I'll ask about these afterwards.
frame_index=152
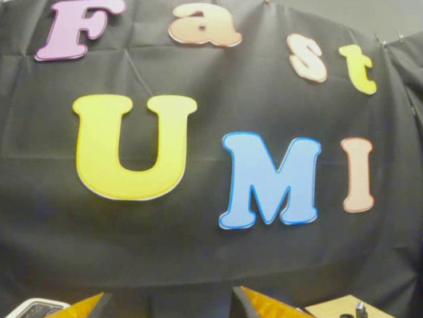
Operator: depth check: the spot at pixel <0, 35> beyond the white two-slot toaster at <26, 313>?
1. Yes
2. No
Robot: 1
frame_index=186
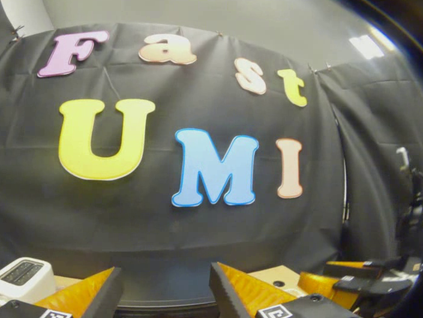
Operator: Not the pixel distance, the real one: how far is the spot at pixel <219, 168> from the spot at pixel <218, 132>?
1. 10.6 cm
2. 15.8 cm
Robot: 2
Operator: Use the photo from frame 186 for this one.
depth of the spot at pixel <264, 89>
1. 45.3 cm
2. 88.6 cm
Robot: 2
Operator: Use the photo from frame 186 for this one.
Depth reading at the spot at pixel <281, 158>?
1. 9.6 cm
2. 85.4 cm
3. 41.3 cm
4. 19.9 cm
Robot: 2
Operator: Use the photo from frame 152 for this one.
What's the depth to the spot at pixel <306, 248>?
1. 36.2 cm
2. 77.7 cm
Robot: 2
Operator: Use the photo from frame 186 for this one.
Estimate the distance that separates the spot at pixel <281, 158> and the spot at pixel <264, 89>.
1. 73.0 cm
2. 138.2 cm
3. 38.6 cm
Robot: 3
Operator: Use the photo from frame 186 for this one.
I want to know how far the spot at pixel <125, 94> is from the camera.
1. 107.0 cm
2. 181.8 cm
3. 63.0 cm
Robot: 3
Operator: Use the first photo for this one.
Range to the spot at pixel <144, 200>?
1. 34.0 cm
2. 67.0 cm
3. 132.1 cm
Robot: 2
